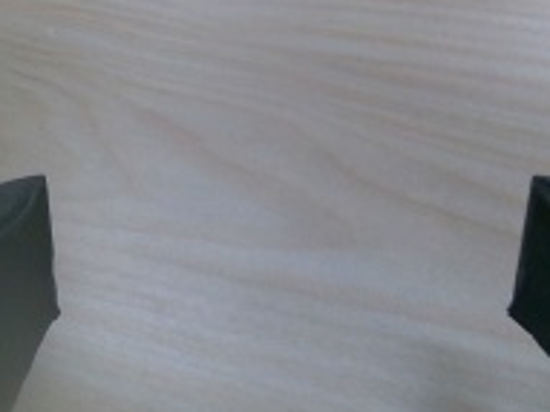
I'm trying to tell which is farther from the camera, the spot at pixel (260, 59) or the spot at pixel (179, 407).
the spot at pixel (260, 59)
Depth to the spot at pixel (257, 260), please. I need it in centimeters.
14.8 cm
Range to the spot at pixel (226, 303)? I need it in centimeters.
14.3 cm
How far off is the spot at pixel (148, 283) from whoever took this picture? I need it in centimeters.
14.6 cm
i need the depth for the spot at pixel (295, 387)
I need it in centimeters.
13.3 cm
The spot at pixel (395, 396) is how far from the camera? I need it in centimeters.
13.2 cm
